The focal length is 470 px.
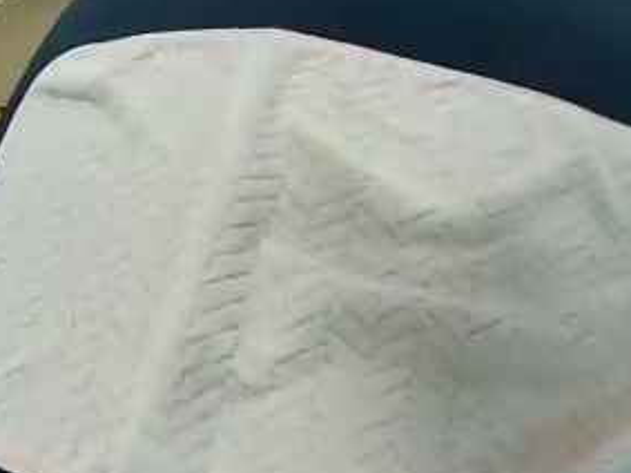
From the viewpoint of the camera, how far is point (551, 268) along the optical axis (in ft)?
0.91

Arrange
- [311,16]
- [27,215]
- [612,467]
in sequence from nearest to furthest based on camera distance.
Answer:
1. [612,467]
2. [27,215]
3. [311,16]

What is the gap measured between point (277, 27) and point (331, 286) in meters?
0.23

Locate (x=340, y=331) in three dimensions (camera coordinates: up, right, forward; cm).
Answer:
(-5.4, 1.4, 26.4)

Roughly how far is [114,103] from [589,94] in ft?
1.23

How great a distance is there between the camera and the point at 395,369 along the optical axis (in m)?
0.26

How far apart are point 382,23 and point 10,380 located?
0.38 m

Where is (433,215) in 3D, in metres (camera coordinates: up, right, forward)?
(0.015, 0.073, 0.292)

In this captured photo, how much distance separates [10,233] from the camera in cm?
30.6

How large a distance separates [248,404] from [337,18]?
0.30 metres

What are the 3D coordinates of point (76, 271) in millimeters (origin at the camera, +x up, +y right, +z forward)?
(-14, -159, 287)

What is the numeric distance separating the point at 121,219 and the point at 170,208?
0.04 meters

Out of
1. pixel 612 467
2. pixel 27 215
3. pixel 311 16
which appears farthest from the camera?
pixel 311 16

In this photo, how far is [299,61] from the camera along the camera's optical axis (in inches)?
13.52

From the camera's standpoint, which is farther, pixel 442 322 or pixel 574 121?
pixel 574 121

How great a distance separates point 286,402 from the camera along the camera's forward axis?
9.79 inches

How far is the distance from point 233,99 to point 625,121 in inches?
12.14

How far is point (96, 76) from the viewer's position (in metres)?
0.35

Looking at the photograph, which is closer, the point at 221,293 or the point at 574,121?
the point at 221,293

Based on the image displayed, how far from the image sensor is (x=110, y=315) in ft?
0.90

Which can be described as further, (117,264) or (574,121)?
(574,121)

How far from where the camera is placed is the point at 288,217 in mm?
293

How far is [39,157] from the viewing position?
0.33m
